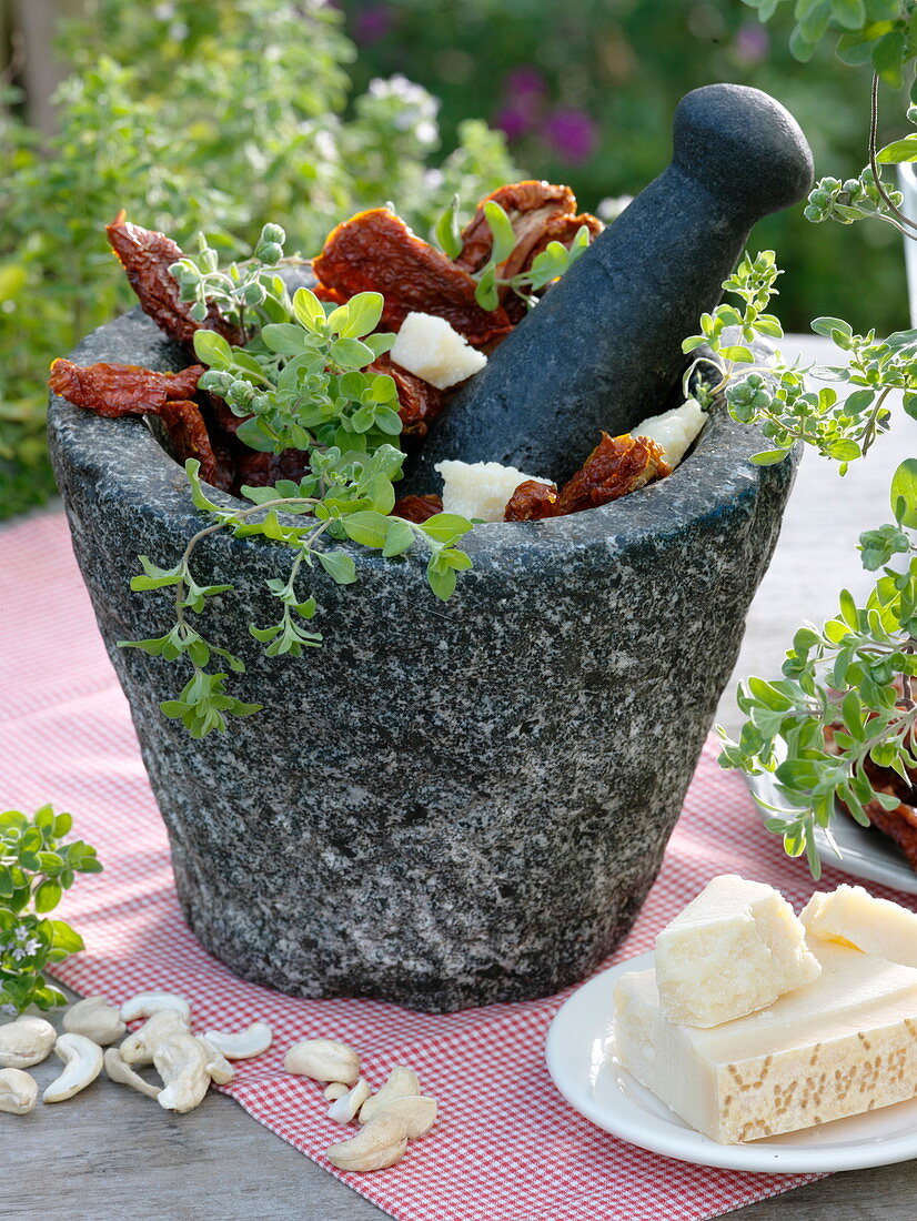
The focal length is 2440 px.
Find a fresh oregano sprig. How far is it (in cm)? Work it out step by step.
Location: (328, 501)
Edges: (251, 713), (276, 226)
Size in pixels = sqrt((276 - 251)**2 + (713 - 226)**2) = 488 px
Real size ~ 13.5 cm
Depth = focal length * real size / size in pixels = 2440 * 13.5 / 488 = 67.5 cm
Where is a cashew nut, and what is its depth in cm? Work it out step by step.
Location: (371, 1146)
Edges: (331, 1163), (406, 1130)
Size in pixels = sqrt((406 - 331)**2 + (1163 - 1130)**2) = 82 px
Real size ~ 2.3 cm
Depth = focal length * real size / size in pixels = 2440 * 2.3 / 82 = 68.4 cm
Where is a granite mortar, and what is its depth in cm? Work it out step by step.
Location: (427, 719)
Edges: (134, 707), (708, 725)
Size in pixels = sqrt((708 - 134)**2 + (725 - 707)**2) = 574 px
Real size ~ 16.3 cm
Depth = focal length * real size / size in pixels = 2440 * 16.3 / 574 = 69.3 cm
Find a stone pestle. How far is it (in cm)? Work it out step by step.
Location: (626, 296)
Edges: (425, 491), (784, 110)
Size in pixels = sqrt((784 - 425)**2 + (491 - 110)**2) = 523 px
Real size ~ 15.8 cm
Depth = focal length * real size / size in pixels = 2440 * 15.8 / 523 = 73.7 cm
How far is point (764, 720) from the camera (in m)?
0.604
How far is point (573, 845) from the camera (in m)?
0.715
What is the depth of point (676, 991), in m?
0.654
